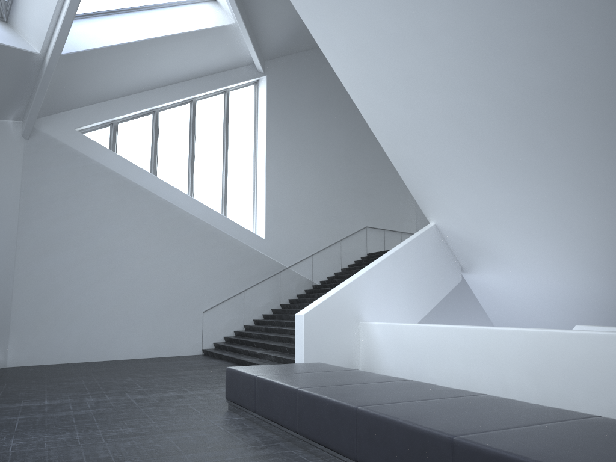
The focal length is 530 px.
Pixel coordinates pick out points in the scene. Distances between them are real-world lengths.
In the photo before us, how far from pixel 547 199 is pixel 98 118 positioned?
1155 cm

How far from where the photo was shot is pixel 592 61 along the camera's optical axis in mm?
7111

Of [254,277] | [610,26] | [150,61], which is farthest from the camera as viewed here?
[254,277]

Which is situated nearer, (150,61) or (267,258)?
(150,61)

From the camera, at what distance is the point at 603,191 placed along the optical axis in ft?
29.4

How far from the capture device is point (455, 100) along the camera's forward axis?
981 centimetres

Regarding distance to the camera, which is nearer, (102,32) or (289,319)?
(102,32)

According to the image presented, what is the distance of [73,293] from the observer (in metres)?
13.7

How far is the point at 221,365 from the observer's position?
12970 mm

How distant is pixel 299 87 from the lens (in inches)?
788

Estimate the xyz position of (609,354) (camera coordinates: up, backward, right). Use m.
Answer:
(-1.49, -6.41, 3.62)

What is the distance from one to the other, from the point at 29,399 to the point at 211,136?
11286 mm

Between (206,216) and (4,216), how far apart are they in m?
5.72

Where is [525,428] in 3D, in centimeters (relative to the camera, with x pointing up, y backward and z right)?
(-133, -360, 147)

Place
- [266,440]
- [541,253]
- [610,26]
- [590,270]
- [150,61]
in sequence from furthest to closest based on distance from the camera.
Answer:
[150,61]
[541,253]
[590,270]
[610,26]
[266,440]

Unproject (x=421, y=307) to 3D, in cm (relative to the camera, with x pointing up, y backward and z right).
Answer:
(-196, -1375, 292)

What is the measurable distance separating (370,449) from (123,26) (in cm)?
1301

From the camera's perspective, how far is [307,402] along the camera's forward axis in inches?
203

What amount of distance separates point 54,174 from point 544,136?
11.5 m

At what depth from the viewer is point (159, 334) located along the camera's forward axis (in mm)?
15196

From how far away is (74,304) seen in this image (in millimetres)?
13723

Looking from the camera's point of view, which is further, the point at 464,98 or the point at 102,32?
the point at 102,32

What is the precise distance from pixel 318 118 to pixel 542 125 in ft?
41.1
